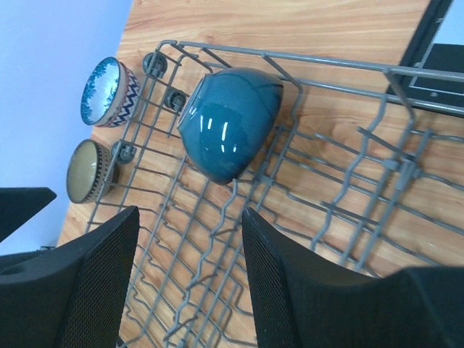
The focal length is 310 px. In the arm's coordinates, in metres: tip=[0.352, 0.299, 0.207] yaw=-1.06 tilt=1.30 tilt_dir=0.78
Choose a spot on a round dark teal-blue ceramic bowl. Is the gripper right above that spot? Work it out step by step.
Round dark teal-blue ceramic bowl: at (229, 112)
Spot straight below the gripper: (341, 242)
Offset right in the image ≈ -0.043 m
Offset up in the image ≈ 0.107 m
Image right, in the arm's axes = (cos(yaw), sin(yaw)) = (cos(-1.06), sin(-1.06)) = (0.489, -0.872)
Image up, in the arm's axes = (-sin(yaw), cos(yaw)) = (0.872, 0.489)
Move = offset right × image right + offset up × image up = -0.043 × (0.489, -0.872) + 0.107 × (0.872, 0.489) = (0.072, 0.090) m
New position = tip + move = (0.352, 0.299) + (0.072, 0.090) = (0.424, 0.389) m
Length of the move = √(0.072² + 0.090²) = 0.115 m
Lined up (within 0.02 m)? 0.115 ≥ 0.02, so no
